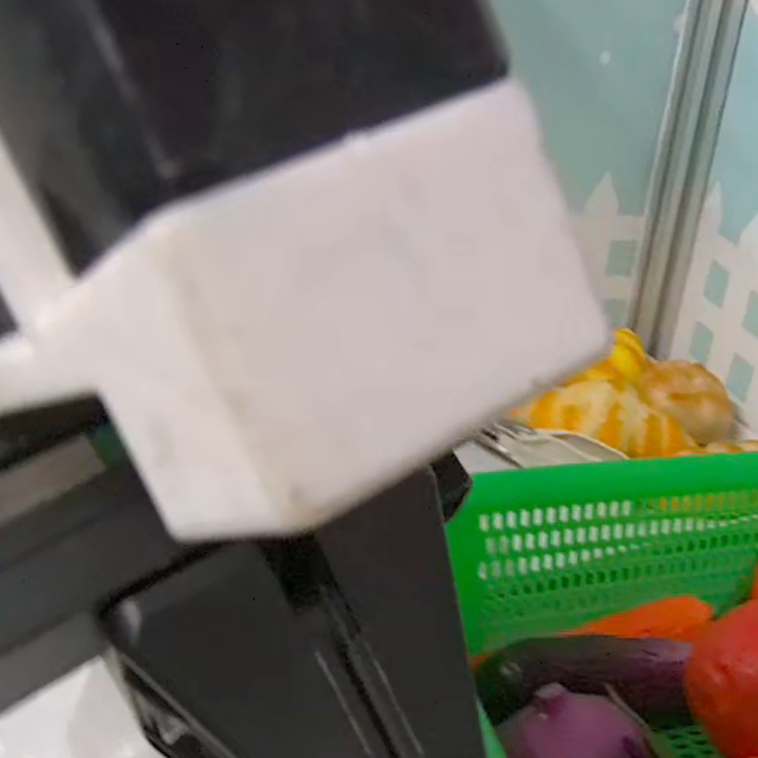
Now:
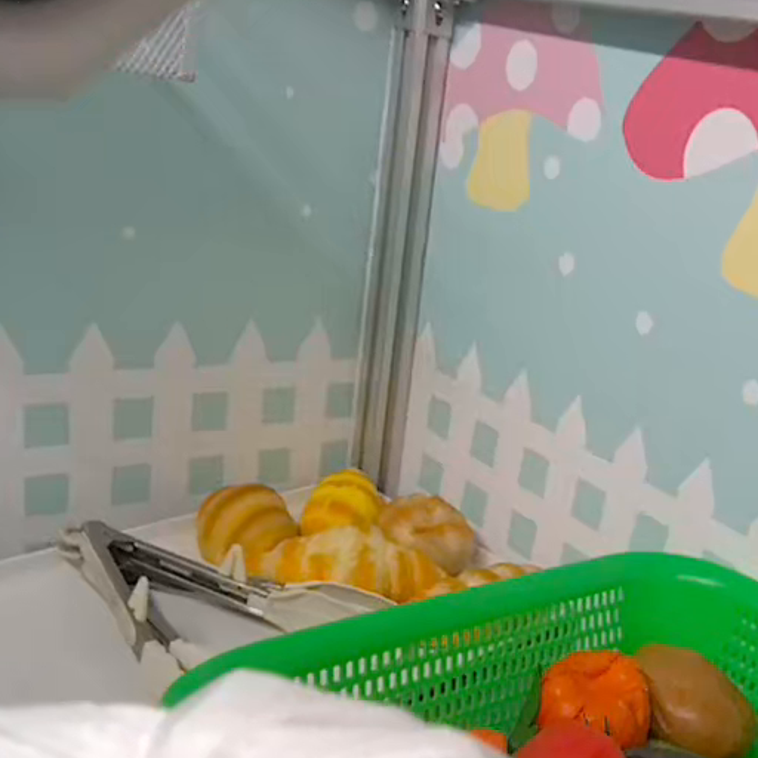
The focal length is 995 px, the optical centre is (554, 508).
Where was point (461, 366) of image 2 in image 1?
[744, 231]
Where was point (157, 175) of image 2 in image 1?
hidden
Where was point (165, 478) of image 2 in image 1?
hidden
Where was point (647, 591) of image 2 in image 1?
out of view
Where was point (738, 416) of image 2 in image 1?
out of view
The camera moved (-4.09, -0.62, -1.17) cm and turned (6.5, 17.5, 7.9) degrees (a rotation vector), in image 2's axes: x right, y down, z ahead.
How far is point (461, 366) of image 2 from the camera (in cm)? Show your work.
Match in image 1: (744, 231)
Lens distortion: small, but non-square pixels can throw off triangulation
Depth ~ 81.6 cm
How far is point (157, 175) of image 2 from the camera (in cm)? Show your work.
Match in image 1: hidden, so can't triangulate
Depth ~ 68.9 cm
